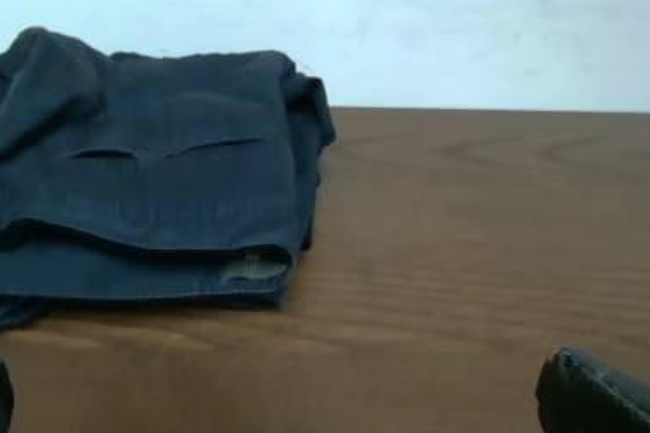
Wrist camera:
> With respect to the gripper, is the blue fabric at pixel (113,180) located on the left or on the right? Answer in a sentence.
To line up with the blue fabric at pixel (113,180), the gripper must shift left.
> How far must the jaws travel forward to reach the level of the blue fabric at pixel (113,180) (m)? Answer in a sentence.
Along the gripper's pointing direction, the blue fabric at pixel (113,180) lies ahead of the fingertips by 0.224 m.
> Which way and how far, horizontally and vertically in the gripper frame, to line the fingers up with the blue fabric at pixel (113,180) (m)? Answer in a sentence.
The alignment correction needed for the blue fabric at pixel (113,180) in the tool frame is 0.096 m left and 0.072 m down.
